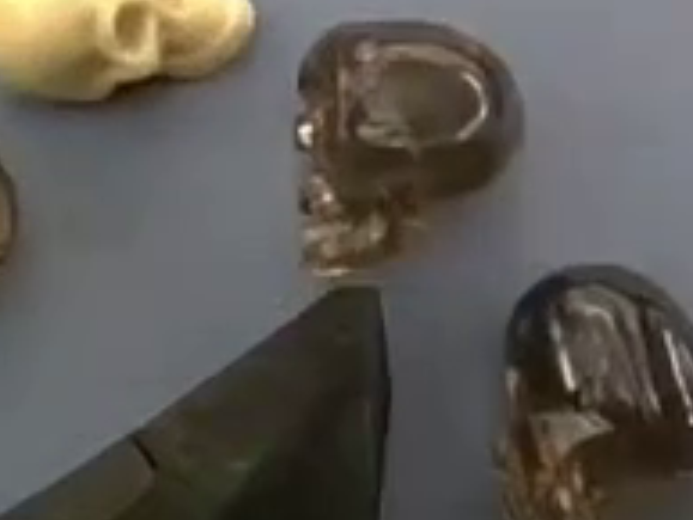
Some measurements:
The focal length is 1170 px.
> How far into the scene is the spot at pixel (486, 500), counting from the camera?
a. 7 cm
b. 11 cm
b
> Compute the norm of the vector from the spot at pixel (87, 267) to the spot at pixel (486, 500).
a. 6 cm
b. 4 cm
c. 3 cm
b
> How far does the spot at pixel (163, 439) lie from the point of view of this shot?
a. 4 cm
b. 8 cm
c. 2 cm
b
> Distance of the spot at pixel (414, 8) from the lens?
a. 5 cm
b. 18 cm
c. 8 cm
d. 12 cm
d
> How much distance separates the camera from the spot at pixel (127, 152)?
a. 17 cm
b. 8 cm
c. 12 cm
c
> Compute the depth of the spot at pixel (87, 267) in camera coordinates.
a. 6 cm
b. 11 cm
b
